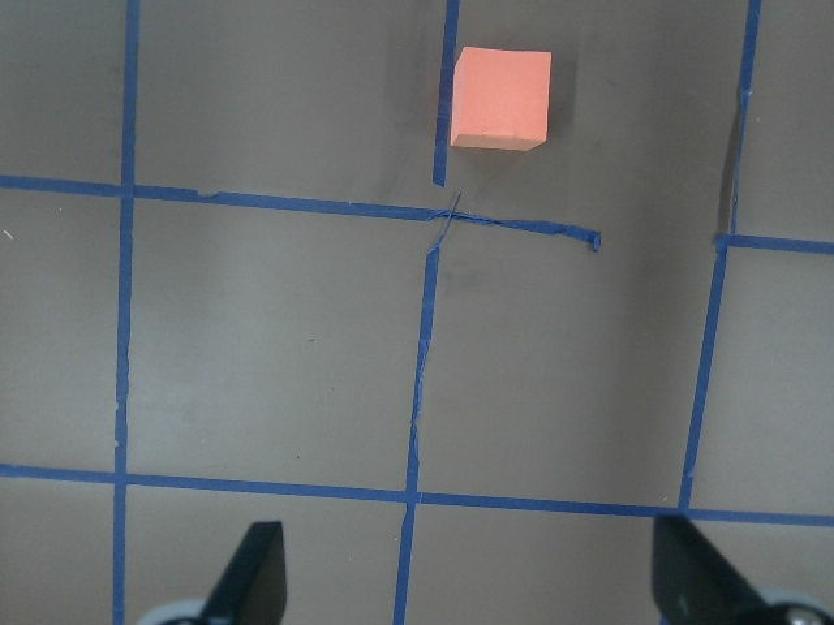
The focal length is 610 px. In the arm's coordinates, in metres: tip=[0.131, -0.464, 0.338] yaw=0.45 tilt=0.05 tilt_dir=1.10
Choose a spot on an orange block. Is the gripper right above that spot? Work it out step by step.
Orange block: pixel (502, 85)
Going straight down, the gripper lands at: (421, 354)
Offset right in the picture ≈ 0.058 m
Offset up in the picture ≈ 0.195 m
Picture right, in the arm's axes = (cos(yaw), sin(yaw)) = (cos(0.45), sin(0.45)) = (0.900, 0.435)
Picture up, in the arm's axes = (-sin(yaw), cos(yaw)) = (-0.435, 0.900)
Move = offset right × picture right + offset up × picture up = 0.058 × (0.900, 0.435) + 0.195 × (-0.435, 0.900) = (-0.033, 0.201) m
Target = tip + move = (0.131, -0.464) + (-0.033, 0.201) = (0.098, -0.263) m
Length of the move = √((-0.033)² + 0.201²) = 0.204 m
Lined up (within 0.02 m)? 0.204 ≥ 0.02, so no
